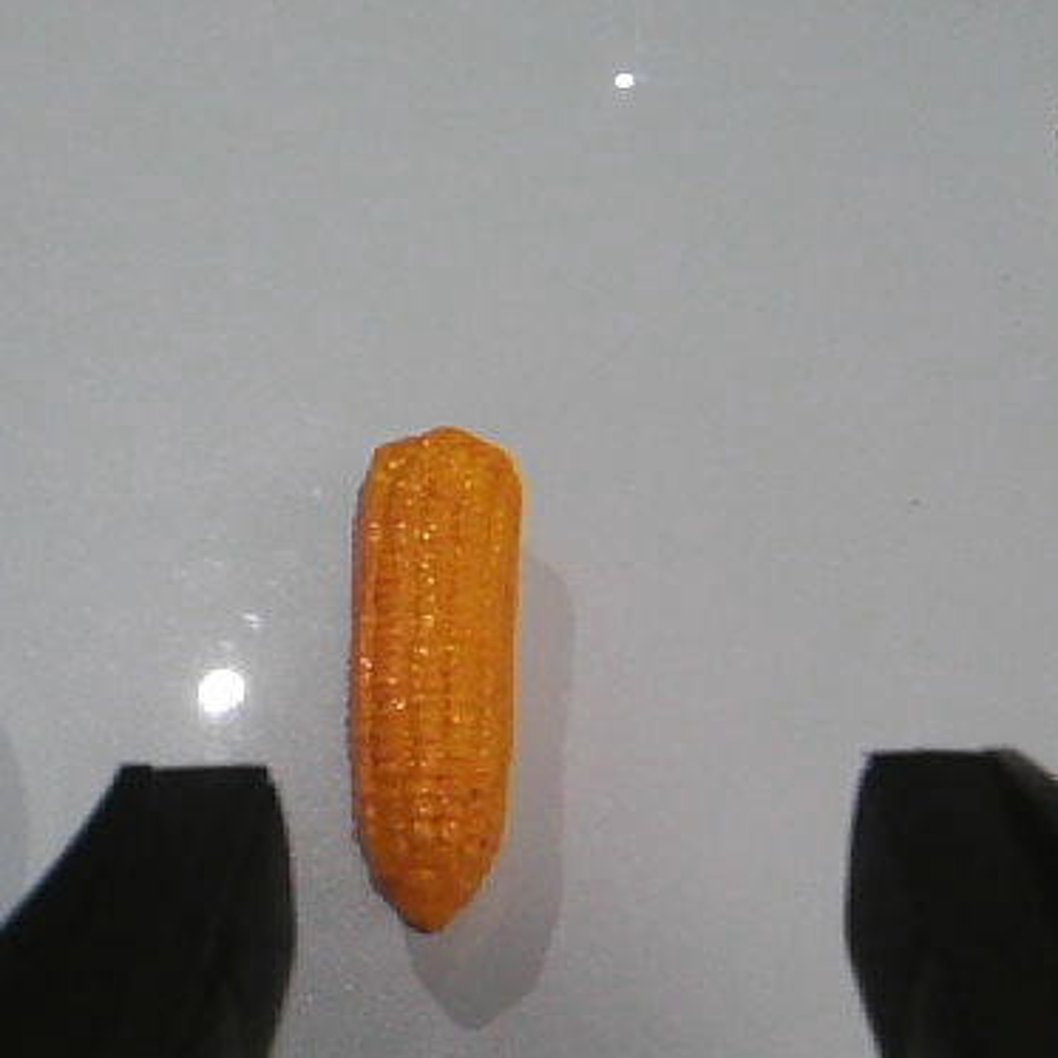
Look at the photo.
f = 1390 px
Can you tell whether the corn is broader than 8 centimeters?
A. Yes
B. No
B. No
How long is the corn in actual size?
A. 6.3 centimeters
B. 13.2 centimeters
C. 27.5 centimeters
B. 13.2 centimeters
